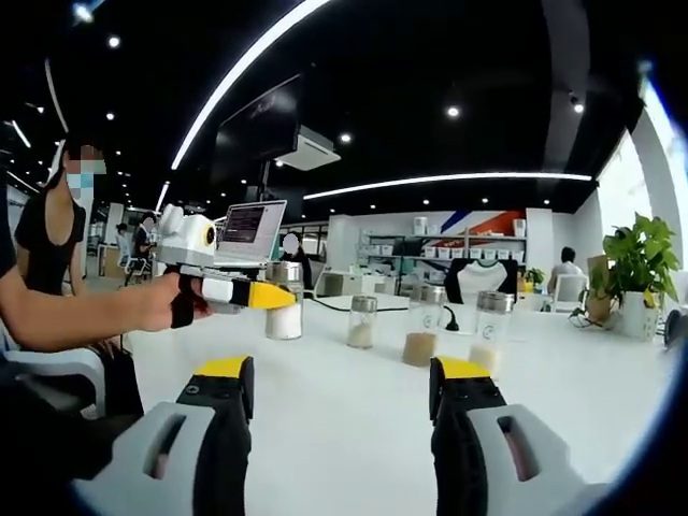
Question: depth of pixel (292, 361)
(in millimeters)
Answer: 286

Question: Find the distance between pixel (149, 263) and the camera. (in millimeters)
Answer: 2470

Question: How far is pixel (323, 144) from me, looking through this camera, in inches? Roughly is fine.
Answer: 117

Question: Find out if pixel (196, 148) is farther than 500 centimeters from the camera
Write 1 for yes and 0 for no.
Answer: 0

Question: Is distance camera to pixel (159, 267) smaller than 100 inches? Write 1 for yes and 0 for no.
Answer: 1

